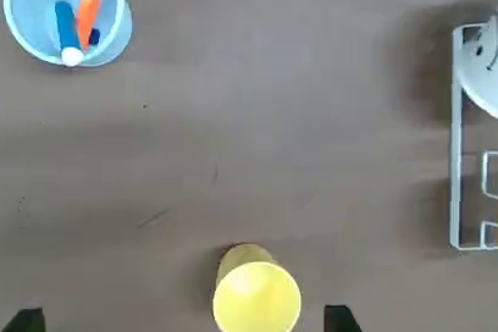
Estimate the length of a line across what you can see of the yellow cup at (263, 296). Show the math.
Physical size ~ 7.7 cm
Edge pixels: (215, 288), (301, 304)
Apparent size = sqrt((301 - 215)**2 + (304 - 288)**2) = 87 px
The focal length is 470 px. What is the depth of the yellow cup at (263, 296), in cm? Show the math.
Depth = focal length * physical size / apparent size = 470 * 7.7 / 87 = 41.6 cm
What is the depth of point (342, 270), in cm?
48.8
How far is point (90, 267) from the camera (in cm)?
47.5
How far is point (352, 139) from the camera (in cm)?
47.2
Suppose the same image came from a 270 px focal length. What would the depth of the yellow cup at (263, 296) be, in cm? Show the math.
Depth = focal length * physical size / apparent size = 270 * 7.7 / 87 = 23.9 cm
